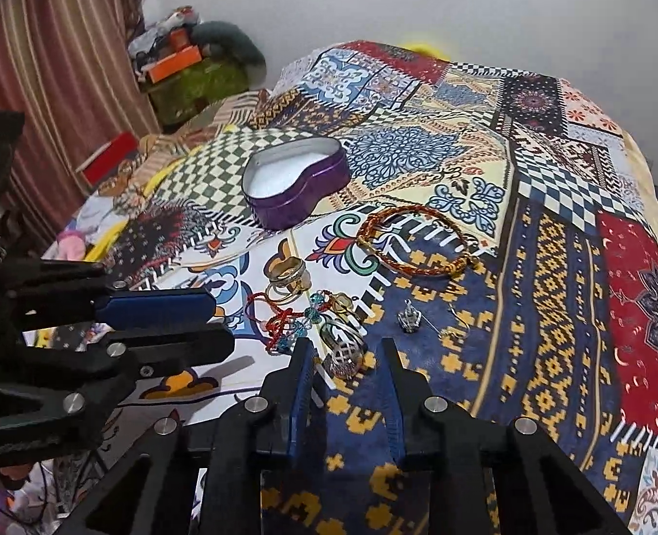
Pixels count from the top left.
Input: Give the depth of the spot at pixel (396, 39) relative to the camera.
Output: 104.9 cm
Input: Is the spot at pixel (286, 409) more distant from the camera than 4 cm? Return a boolean.
Output: true
Input: In this picture, how far from the camera is the spot at pixel (223, 405)?
Output: 11.2 cm
Input: Depth of the spot at pixel (328, 273) from the viewer?
Output: 16.6 cm
Input: If I drew a straight line from the spot at pixel (328, 273) to the spot at pixel (121, 436), how long would it be?
Output: 13.8 cm
Input: How far does the spot at pixel (597, 291) sit from the spot at pixel (382, 521)?
Output: 19.6 cm
Input: closer one? the spot at pixel (121, 436) / the spot at pixel (597, 291)
Output: the spot at pixel (121, 436)
Input: Estimate the true distance between the spot at pixel (286, 409) and the spot at pixel (396, 39).
Output: 148.4 cm
